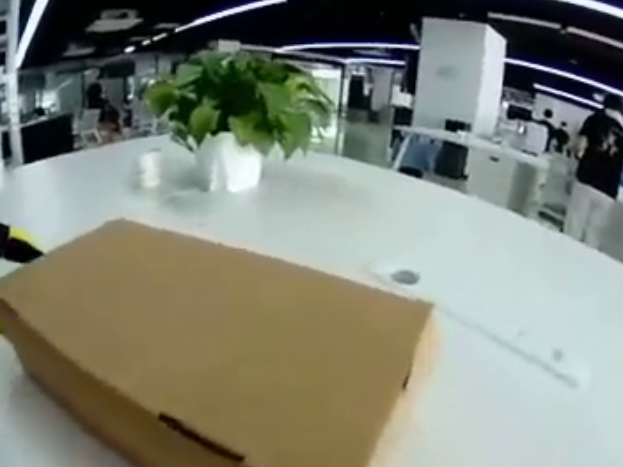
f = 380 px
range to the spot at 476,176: 2953 mm
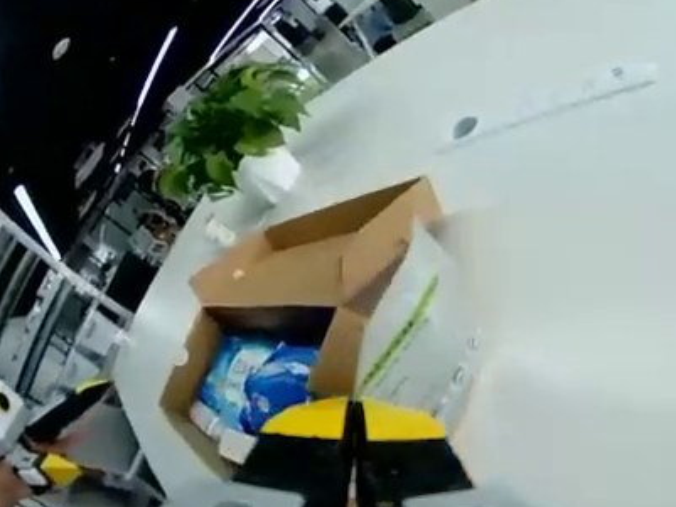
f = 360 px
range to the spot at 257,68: 622 mm
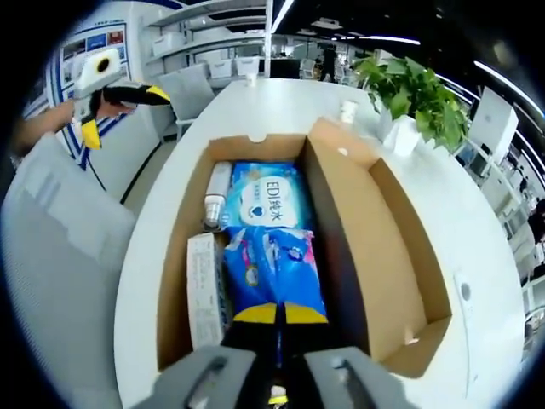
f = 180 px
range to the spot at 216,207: 217 mm
